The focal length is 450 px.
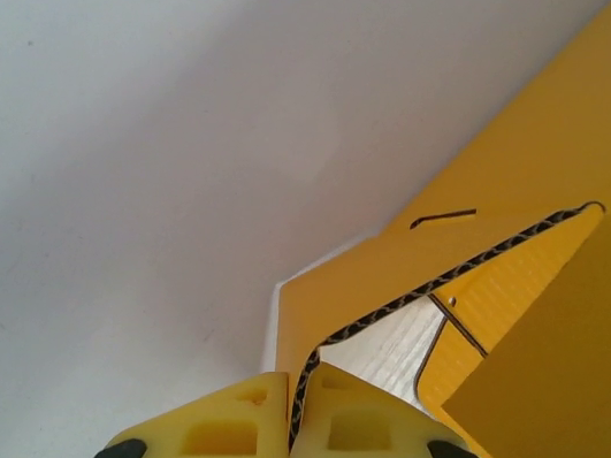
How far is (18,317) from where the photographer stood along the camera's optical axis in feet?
0.477

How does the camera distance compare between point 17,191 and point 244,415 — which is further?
point 17,191

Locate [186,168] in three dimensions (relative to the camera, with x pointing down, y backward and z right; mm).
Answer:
(-21, -155, -41)

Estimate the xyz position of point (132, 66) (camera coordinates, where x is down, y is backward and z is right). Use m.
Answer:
(-0.056, -0.150, -0.059)

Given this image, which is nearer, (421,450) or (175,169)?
(421,450)

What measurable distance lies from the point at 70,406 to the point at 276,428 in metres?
0.115

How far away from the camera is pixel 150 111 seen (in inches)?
5.98

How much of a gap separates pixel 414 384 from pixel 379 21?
138 millimetres

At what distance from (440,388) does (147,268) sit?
0.381 feet

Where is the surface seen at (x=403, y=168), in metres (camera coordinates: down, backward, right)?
(-0.023, -0.172, 0.037)

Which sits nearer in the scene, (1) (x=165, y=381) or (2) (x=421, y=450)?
(2) (x=421, y=450)

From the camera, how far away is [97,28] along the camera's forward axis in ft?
0.483

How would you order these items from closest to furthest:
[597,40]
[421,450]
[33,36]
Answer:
[421,450] → [33,36] → [597,40]

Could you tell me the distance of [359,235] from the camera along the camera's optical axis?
0.557ft

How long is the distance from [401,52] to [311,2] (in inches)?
1.50

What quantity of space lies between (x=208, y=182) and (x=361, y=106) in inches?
2.48

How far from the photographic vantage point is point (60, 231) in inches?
5.80

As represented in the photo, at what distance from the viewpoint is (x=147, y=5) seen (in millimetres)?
150

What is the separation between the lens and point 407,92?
0.172 metres

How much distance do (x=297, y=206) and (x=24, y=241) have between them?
9.3 cm

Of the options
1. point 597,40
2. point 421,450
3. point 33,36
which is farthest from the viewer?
point 597,40

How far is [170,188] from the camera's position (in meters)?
0.154

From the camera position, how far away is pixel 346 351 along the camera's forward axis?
169 millimetres
